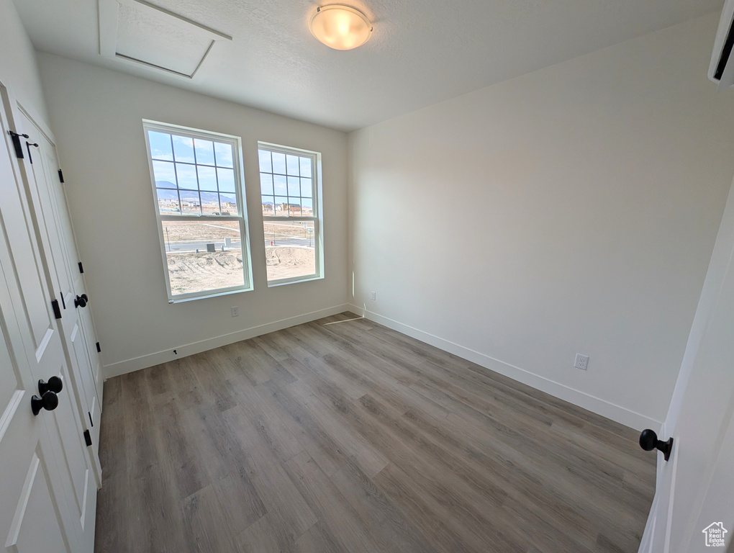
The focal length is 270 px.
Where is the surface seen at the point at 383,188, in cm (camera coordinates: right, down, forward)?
(22, -113, 352)

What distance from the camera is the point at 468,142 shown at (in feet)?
8.64

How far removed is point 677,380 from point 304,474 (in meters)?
2.46

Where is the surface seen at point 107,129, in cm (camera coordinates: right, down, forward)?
(-215, -121, 227)

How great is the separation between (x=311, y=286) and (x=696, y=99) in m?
3.76

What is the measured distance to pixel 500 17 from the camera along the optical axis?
1611 millimetres

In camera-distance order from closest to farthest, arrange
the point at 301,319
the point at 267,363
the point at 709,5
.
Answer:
the point at 709,5 < the point at 267,363 < the point at 301,319

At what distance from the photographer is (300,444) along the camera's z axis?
6.00 ft

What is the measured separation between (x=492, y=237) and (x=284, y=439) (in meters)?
2.39

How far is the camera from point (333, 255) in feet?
13.4

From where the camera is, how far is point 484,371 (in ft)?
8.92

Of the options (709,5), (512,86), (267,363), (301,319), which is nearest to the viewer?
(709,5)

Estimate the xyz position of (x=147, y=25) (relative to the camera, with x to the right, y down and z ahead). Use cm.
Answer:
(-138, -157, 172)

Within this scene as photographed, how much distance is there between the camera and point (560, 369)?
7.56 ft

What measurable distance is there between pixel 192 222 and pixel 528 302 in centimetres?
334

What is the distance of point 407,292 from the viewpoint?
3.45m

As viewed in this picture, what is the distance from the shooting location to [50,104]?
2041 mm

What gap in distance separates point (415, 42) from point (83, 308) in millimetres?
3102

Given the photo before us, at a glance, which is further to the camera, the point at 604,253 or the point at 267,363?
the point at 267,363

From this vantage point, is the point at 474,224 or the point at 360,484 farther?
the point at 474,224

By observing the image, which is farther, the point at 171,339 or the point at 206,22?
the point at 171,339

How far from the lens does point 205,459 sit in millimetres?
1708

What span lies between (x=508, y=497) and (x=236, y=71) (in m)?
3.49
